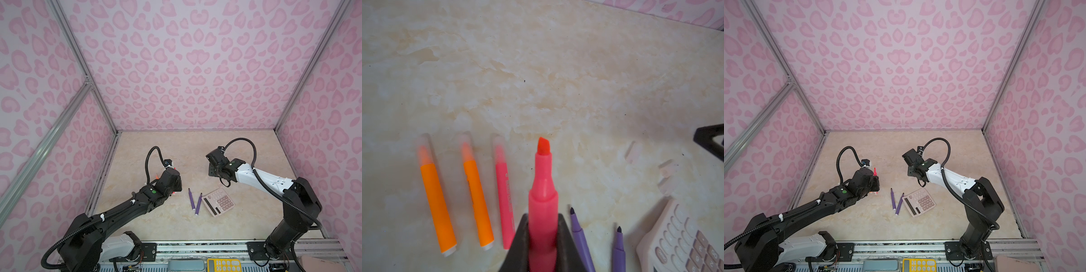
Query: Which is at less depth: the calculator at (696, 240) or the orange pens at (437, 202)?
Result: orange pens
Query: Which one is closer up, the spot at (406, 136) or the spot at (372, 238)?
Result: spot at (372, 238)
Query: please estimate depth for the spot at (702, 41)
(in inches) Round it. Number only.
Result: 18
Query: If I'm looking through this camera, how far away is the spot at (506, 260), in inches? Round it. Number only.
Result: 2
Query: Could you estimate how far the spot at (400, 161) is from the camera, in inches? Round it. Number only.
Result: 7
